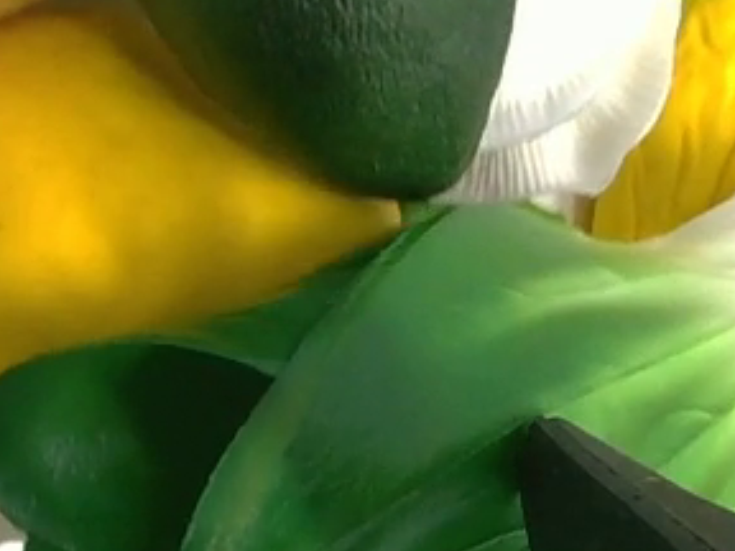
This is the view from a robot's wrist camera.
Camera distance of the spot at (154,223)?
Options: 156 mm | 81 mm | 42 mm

156 mm

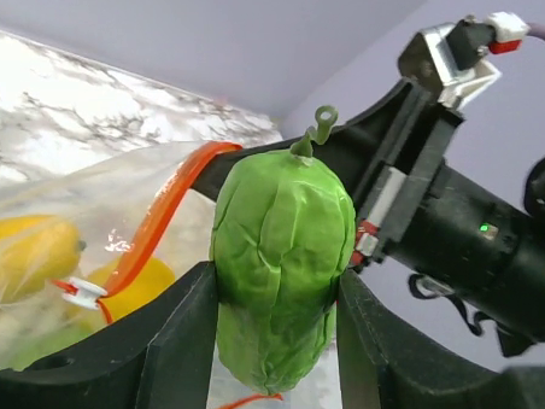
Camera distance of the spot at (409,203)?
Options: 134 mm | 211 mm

211 mm

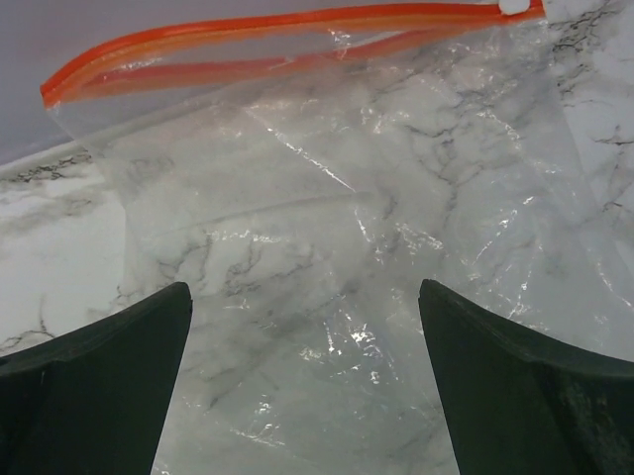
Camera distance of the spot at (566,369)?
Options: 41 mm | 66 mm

66 mm

